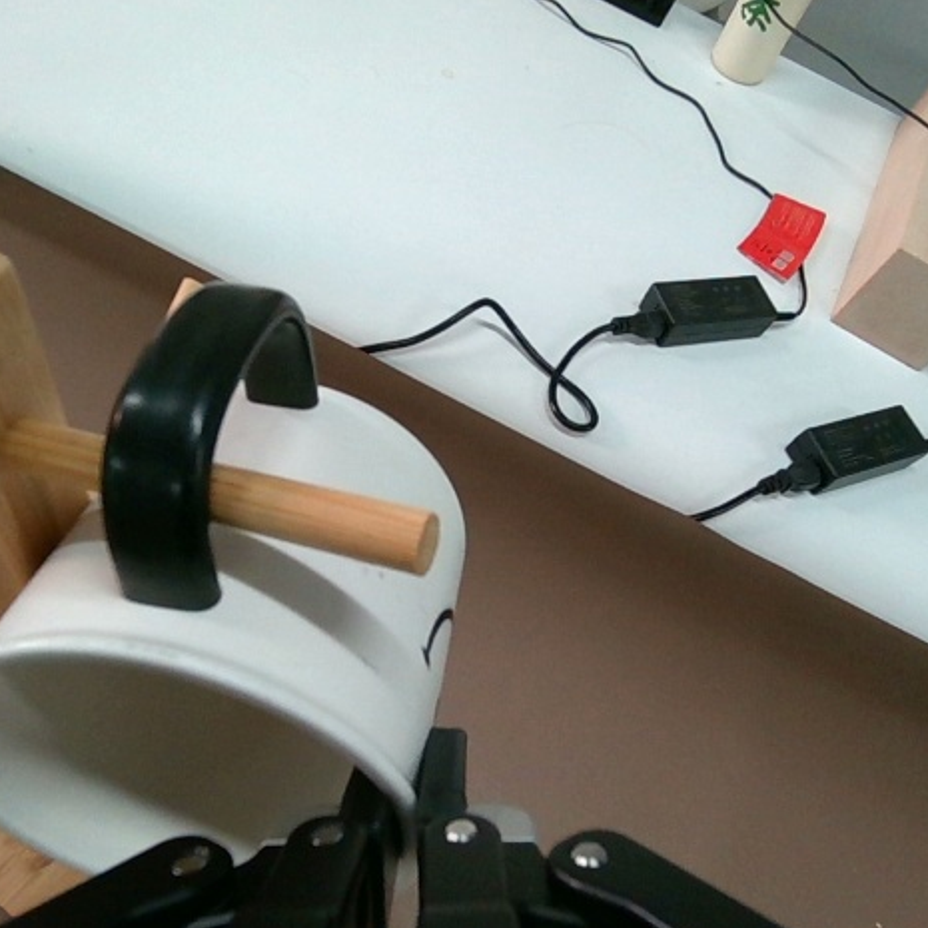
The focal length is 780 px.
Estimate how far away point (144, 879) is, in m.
0.106
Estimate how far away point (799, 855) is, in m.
0.440
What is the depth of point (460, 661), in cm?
44.7
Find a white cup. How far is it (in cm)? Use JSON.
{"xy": [112, 725], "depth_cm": 17.5}
